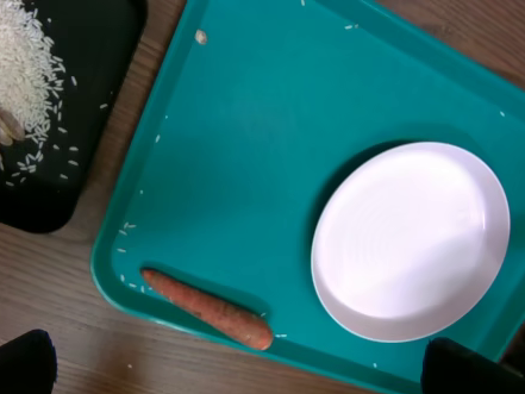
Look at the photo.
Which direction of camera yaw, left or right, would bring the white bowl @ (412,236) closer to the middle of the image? right
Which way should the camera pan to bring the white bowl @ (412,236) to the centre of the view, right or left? right
